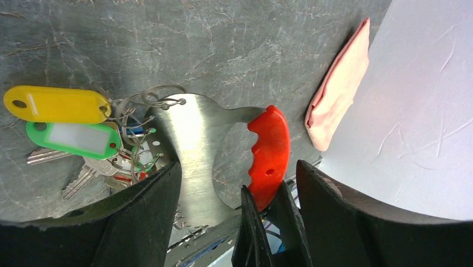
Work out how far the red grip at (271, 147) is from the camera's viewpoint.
About 15.7cm.
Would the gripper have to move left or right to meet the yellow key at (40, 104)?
Left.
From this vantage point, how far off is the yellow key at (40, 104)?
About 12.4cm.
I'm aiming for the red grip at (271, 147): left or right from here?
Right.
